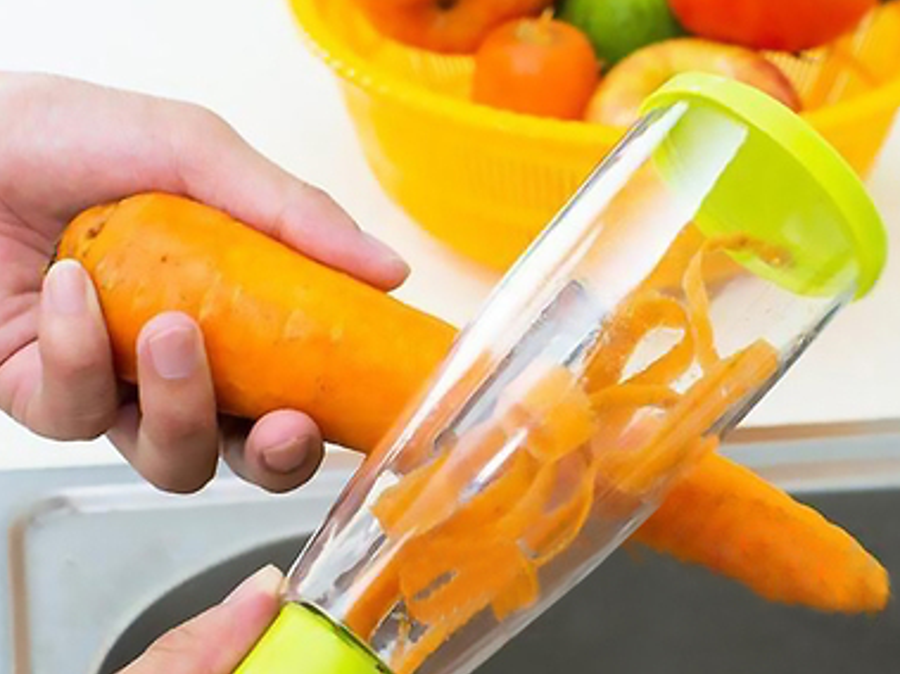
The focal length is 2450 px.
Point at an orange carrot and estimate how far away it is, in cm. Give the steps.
Location: (388, 366)
Opposite edges: (67, 231), (886, 594)
Span in pixels = √((886 - 67)² + (594 - 231)²) = 896 px
True span ≈ 22.4 cm
Depth = focal length · true span / span in pixels = 2450 · 22.4 / 896 = 61.2 cm
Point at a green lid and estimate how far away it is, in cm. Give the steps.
Location: (777, 183)
Opposite edges: (668, 81), (877, 278)
Span in pixels = √((877 - 668)² + (278 - 81)²) = 287 px
True span ≈ 5.9 cm
Depth = focal length · true span / span in pixels = 2450 · 5.9 / 287 = 50.4 cm
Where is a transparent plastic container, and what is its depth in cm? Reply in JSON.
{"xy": [578, 395], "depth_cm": 53.4}
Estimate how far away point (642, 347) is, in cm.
53.4
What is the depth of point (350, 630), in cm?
52.9
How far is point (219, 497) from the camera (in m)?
0.69
